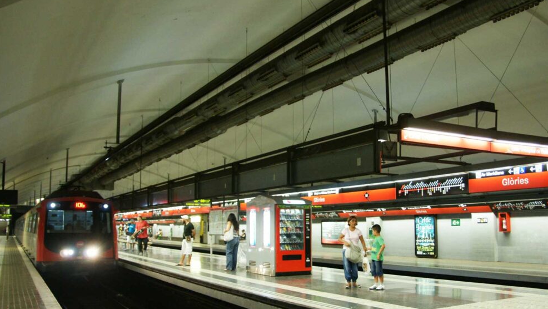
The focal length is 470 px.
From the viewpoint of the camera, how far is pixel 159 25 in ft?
31.7

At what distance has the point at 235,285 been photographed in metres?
10.6

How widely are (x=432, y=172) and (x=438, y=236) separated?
8.95 m

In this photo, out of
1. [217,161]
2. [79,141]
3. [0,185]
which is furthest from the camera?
[0,185]

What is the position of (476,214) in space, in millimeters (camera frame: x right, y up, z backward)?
(8087, -2395, -18221)

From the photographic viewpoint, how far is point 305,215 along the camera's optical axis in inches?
515

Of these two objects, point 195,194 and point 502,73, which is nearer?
point 502,73

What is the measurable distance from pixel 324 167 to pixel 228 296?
3.48 metres

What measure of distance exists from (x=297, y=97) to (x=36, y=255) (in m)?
9.59

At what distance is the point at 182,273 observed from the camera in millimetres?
13721

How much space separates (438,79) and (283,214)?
17.8 ft

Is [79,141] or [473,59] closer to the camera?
[473,59]

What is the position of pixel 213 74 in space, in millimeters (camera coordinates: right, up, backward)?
(-1673, 2230, -13157)

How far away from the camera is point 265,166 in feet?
40.0

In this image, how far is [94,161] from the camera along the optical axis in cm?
2923

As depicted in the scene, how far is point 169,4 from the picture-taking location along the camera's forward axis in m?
8.78

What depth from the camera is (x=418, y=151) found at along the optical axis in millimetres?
16423

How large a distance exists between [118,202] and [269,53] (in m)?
21.1

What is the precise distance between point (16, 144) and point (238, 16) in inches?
545

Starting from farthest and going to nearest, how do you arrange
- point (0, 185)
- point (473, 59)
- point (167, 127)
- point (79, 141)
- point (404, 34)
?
point (0, 185), point (79, 141), point (167, 127), point (473, 59), point (404, 34)

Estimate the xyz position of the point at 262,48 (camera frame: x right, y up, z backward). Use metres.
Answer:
(-0.24, 2.29, -10.21)

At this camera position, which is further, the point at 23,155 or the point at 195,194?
the point at 23,155

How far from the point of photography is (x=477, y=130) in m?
6.51
